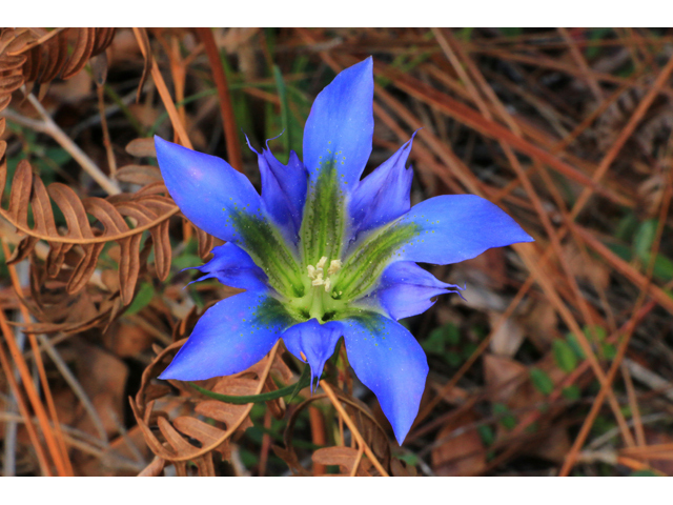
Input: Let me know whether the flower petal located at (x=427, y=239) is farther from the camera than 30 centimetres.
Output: No.
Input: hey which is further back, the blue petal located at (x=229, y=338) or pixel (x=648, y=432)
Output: Pixel (x=648, y=432).
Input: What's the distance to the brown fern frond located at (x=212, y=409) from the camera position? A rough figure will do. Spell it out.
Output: Thirteen centimetres.
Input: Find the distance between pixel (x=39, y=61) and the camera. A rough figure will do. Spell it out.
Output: Thirteen centimetres.
